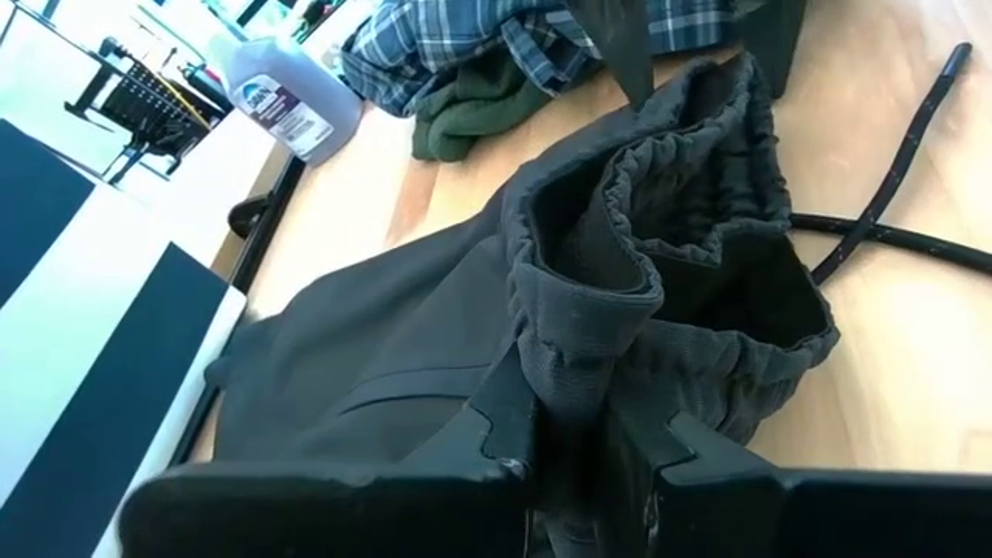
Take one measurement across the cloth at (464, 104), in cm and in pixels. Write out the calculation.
Physical size ≈ 4.9 cm
Opposite edges: (449, 84), (488, 135)
Size in pixels = √((488 − 449)² + (135 − 84)²) = 64 px
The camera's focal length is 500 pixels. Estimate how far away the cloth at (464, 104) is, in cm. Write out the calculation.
Distance = focal length × physical size ÷ size in pixels = 500 × 4.9 ÷ 64 = 38.3 cm
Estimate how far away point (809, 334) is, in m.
0.14
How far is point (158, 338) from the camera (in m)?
0.40
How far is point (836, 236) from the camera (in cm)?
18.3
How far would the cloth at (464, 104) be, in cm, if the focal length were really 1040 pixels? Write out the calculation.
Distance = focal length × physical size ÷ size in pixels = 1040 × 4.9 ÷ 64 = 79.6 cm
